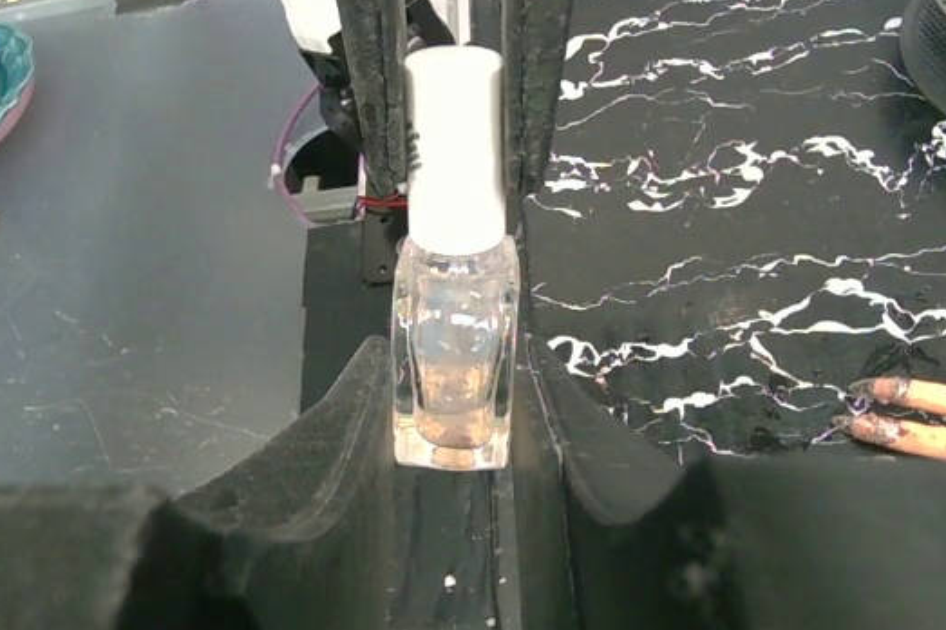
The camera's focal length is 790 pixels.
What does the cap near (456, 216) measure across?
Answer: 1.4 centimeters.
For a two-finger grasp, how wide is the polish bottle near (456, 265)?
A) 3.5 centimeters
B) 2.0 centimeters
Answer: B)
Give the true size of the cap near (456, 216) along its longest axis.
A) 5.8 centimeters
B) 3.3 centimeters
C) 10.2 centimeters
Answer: B)
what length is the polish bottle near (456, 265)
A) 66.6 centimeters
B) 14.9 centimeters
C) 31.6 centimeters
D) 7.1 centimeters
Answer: D)
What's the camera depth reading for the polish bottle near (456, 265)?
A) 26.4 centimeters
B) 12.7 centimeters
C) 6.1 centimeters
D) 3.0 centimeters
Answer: B)
